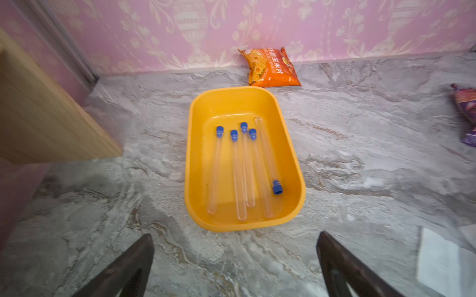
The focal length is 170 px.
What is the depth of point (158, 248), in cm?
25.2
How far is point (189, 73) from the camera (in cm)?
50.0
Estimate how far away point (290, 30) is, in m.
0.45
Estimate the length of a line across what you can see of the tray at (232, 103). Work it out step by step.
Actual size ≈ 16.6 cm
Opposite edges: (185, 163), (295, 153)
Size in the image = √((295 - 185)² + (163 - 153)²) = 110 px
